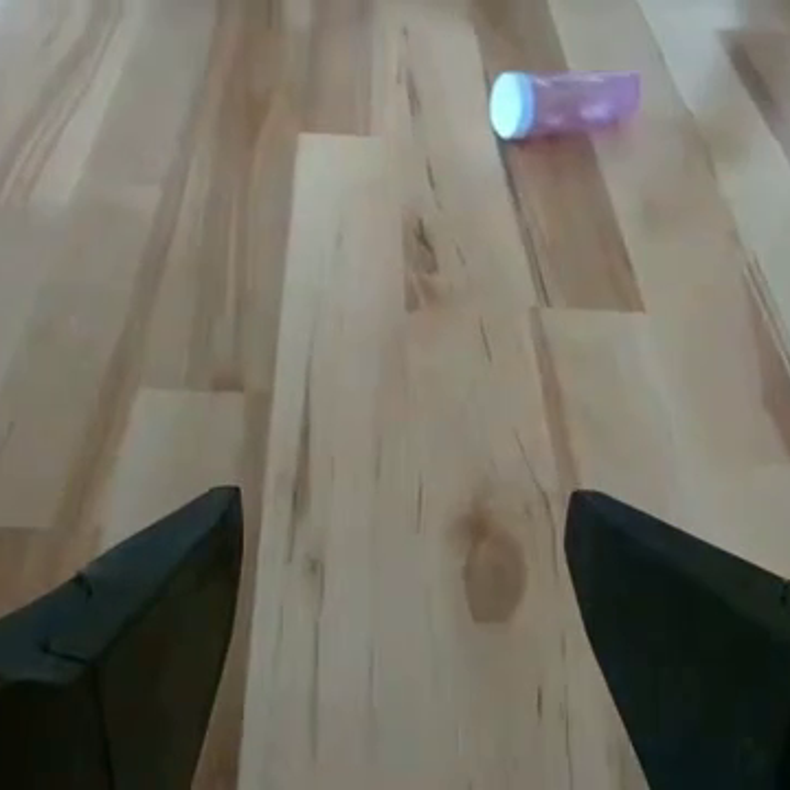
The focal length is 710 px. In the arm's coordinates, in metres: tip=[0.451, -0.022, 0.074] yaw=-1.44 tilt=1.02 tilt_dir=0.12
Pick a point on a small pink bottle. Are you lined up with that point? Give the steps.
Small pink bottle: at (571, 102)
Going straight down, the gripper lands at: (386, 691)
Gap right in the picture ~ 0.086 m
Gap up in the picture ~ 0.242 m
Picture right, in the arm's axes = (cos(yaw), sin(yaw)) = (cos(-1.44), sin(-1.44)) = (0.130, -0.991)
Picture up, in the arm's axes = (-sin(yaw), cos(yaw)) = (0.991, 0.130)
Move = gap right * picture right + gap up * picture up = 0.086 * (0.130, -0.991) + 0.242 * (0.991, 0.130) = (0.251, -0.054) m
New position = tip + move = (0.451, -0.022) + (0.251, -0.054) = (0.702, -0.076) m
Distance to move = sqrt(0.251**2 + (-0.054)**2) = 0.257 m
Lined up (within 0.02 m)? 0.257 >= 0.02, so no
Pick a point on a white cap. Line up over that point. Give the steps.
White cap: at (512, 91)
Going straight down, the gripper lands at: (386, 691)
Gap right in the picture ~ 0.059 m
Gap up in the picture ~ 0.238 m
Picture right, in the arm's axes = (cos(yaw), sin(yaw)) = (cos(-1.44), sin(-1.44)) = (0.130, -0.991)
Picture up, in the arm's axes = (-sin(yaw), cos(yaw)) = (0.991, 0.130)
Move = gap right * picture right + gap up * picture up = 0.059 * (0.130, -0.991) + 0.238 * (0.991, 0.130) = (0.244, -0.028) m
New position = tip + move = (0.451, -0.022) + (0.244, -0.028) = (0.695, -0.050) m
Distance to move = sqrt(0.244**2 + (-0.028)**2) = 0.246 m
Lined up already (within 0.02 m)? 0.246 >= 0.02, so no
